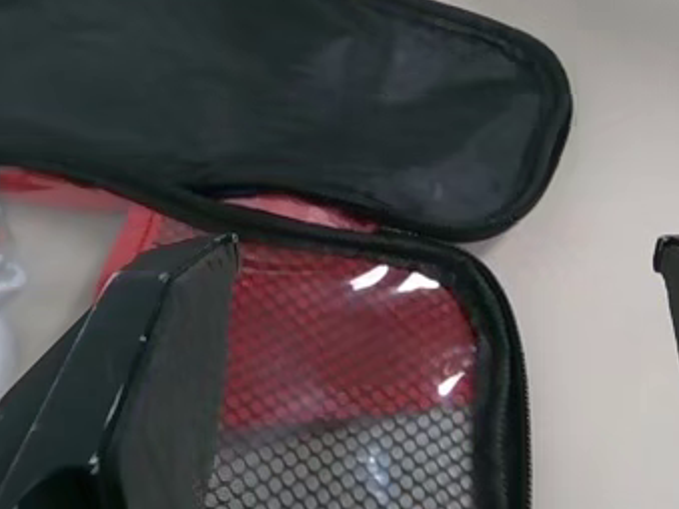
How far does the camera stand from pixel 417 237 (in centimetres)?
23.8

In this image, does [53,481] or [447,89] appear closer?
[53,481]

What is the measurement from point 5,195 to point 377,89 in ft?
0.423

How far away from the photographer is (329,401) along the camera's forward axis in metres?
0.211

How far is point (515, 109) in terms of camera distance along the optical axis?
0.896ft

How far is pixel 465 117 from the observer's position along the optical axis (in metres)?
0.272

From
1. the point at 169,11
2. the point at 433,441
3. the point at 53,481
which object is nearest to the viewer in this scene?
the point at 53,481

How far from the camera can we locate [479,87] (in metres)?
0.280

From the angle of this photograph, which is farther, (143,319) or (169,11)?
(169,11)

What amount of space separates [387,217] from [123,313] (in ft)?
0.567

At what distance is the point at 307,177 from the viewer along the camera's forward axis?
0.252m

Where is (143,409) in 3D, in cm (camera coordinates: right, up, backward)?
(-1.6, -1.3, -6.7)

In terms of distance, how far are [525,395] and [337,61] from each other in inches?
5.72

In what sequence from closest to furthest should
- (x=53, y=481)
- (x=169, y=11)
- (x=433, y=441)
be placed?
(x=53, y=481), (x=433, y=441), (x=169, y=11)

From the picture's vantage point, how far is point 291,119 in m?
0.273

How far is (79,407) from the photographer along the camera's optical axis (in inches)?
2.56

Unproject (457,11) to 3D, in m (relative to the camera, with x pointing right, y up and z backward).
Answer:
(0.046, 0.096, -0.302)

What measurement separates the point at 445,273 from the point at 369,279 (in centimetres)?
2.2

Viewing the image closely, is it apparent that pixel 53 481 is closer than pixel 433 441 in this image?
Yes

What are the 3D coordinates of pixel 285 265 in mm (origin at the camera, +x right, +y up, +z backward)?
(-15, -3, -230)

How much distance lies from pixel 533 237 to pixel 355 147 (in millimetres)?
66

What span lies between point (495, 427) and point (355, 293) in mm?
54

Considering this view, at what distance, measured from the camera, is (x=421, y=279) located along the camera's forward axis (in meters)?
0.231
